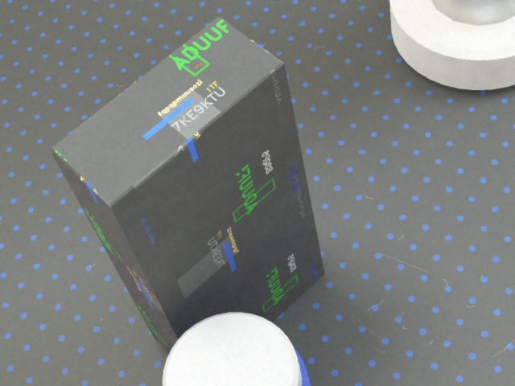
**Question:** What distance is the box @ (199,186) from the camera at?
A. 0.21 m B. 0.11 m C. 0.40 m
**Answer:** C.

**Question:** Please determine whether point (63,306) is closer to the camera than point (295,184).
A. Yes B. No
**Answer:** B.

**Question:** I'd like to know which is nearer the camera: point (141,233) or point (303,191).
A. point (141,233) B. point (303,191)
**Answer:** A.

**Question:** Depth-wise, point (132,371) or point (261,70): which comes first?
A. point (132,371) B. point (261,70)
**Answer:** B.

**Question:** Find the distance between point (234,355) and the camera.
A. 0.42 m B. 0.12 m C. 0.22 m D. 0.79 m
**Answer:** A.

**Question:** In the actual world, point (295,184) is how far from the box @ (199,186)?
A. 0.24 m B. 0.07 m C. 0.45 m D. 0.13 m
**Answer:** B.

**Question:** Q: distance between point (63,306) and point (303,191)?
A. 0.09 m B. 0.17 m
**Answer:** B.

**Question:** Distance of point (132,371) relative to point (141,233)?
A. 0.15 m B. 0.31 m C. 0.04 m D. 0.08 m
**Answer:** A.

